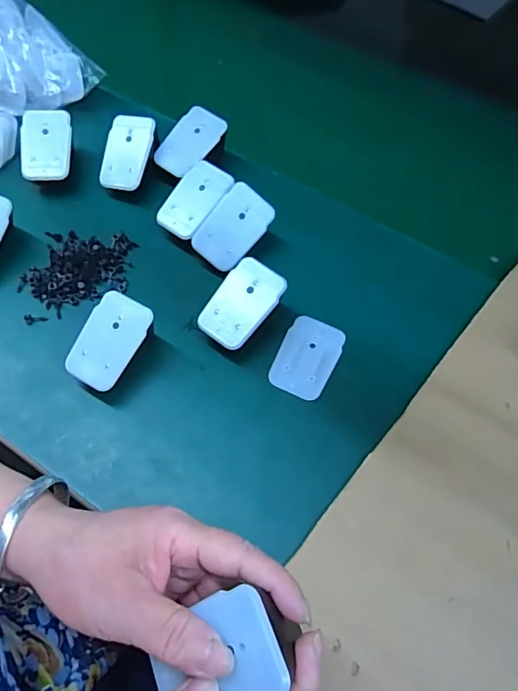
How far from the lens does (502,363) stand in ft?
1.237

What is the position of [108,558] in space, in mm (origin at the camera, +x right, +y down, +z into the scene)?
(-68, 96, 204)

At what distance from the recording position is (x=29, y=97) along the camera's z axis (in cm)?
47.5

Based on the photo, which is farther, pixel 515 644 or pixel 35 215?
pixel 35 215

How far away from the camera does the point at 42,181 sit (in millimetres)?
443

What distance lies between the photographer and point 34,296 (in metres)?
0.390

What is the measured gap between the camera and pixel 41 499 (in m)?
0.234

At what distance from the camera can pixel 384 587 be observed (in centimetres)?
29.2

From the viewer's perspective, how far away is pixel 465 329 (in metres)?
0.394

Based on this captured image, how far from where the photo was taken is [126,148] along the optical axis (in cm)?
43.4

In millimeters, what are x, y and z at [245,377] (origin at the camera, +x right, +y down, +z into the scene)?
(-11, 26, 369)

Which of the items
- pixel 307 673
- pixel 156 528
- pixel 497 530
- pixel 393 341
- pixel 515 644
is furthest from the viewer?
pixel 393 341

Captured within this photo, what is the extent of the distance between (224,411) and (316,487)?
3.47 inches

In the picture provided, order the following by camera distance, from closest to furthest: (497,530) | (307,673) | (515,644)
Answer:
(307,673), (515,644), (497,530)

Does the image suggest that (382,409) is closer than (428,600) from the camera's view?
No

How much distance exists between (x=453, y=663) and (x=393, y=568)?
0.194 ft

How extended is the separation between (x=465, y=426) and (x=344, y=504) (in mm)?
113

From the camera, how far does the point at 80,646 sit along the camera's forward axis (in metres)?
0.302

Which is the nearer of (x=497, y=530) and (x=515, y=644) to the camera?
(x=515, y=644)

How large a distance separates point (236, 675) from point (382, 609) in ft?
0.437

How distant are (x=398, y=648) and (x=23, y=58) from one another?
1.929ft

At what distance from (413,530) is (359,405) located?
9.4 cm

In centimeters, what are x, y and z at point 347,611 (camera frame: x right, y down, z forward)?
(5.5, 16.6, 28.7)
